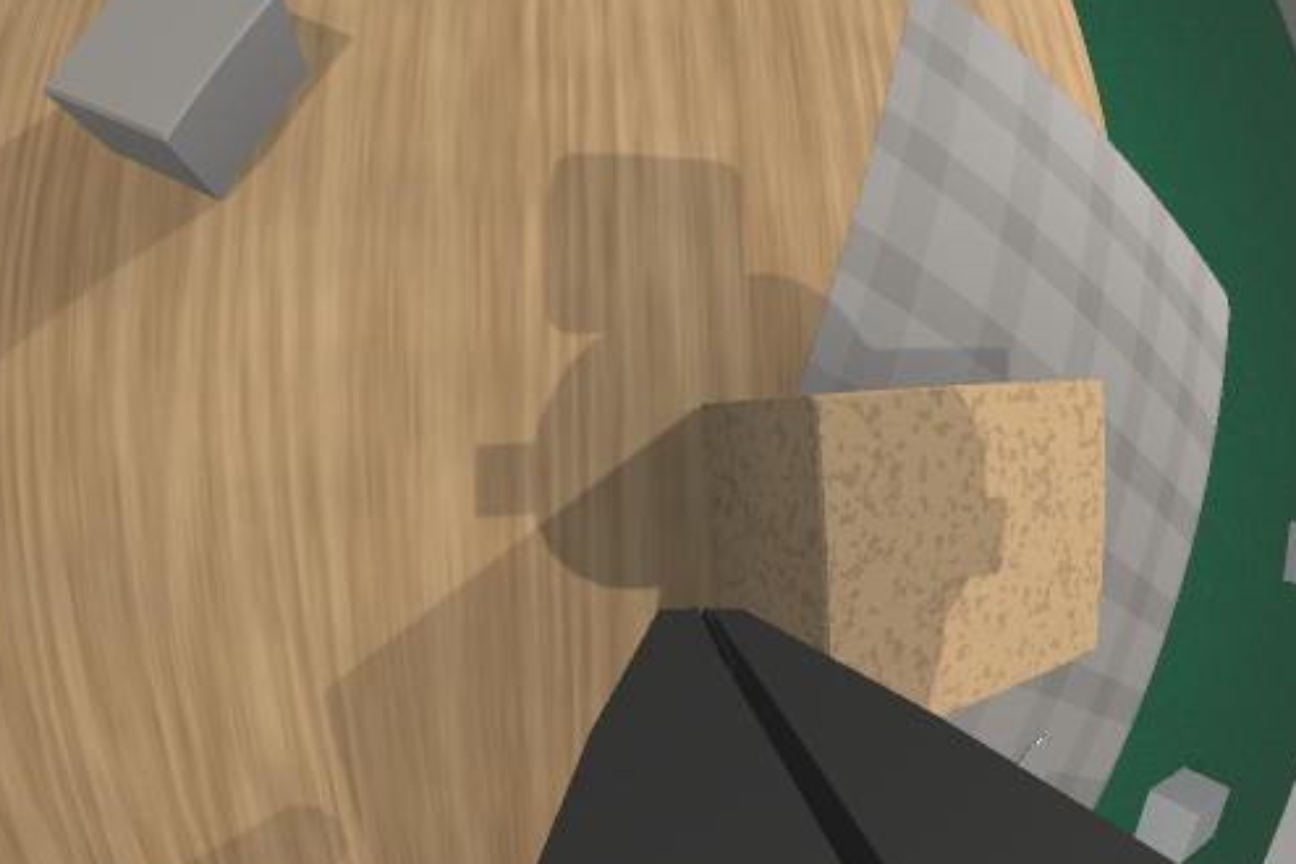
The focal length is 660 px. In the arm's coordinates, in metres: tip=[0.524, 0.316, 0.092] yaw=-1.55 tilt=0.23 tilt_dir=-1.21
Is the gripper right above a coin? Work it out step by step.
Coin: pixel (1038, 757)
Going straight down, the gripper lands at: (630, 583)
Offset right in the image ≈ 0.188 m
Offset up in the image ≈ -0.089 m
Image right, in the arm's axes = (cos(yaw), sin(yaw)) = (cos(-1.55), sin(-1.55)) = (0.021, -1.000)
Image up, in the arm's axes = (-sin(yaw), cos(yaw)) = (1.000, 0.021)
Move = offset right · image right + offset up · image up = 0.188 · (0.021, -1.000) + (-0.089) · (1.000, 0.021) = (-0.085, -0.190) m
New position = tip + move = (0.524, 0.316) + (-0.085, -0.190) = (0.439, 0.126) m
Length of the move = √((-0.085)² + (-0.190)²) = 0.208 m
Lined up (within 0.02 m)? 0.208 ≥ 0.02, so no
